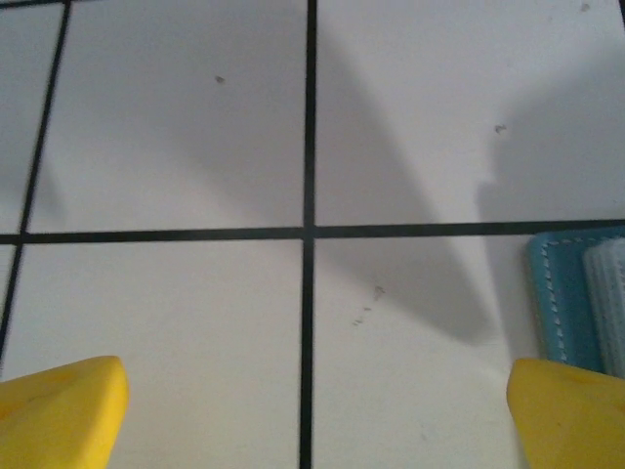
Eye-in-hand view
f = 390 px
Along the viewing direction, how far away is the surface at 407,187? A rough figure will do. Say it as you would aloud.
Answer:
Twelve centimetres
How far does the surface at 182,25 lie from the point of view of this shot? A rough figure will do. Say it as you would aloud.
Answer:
Fourteen centimetres
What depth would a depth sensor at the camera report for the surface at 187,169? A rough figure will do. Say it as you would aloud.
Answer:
Thirteen centimetres
